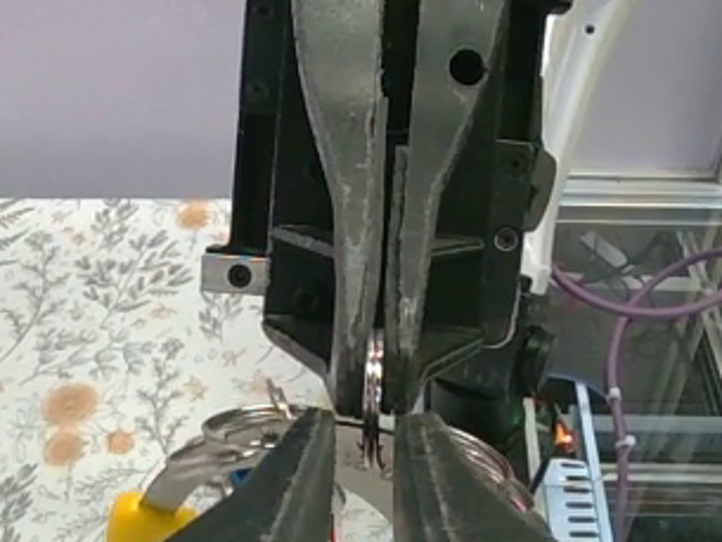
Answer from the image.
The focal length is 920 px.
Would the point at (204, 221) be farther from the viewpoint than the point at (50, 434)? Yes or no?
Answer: Yes
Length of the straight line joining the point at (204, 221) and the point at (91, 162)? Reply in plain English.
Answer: The point at (91, 162) lies at a distance from the point at (204, 221) of about 5.7 in.
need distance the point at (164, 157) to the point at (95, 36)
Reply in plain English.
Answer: The estimated distance from the point at (95, 36) to the point at (164, 157) is 5.0 in.
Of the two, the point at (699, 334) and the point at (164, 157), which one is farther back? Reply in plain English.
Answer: Comparing the point at (164, 157) and the point at (699, 334), the more distant object is the point at (164, 157).
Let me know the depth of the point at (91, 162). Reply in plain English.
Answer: In camera coordinates, the point at (91, 162) has a depth of 34.8 in.
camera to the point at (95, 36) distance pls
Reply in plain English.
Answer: The scene depth at the point at (95, 36) is 31.5 in.
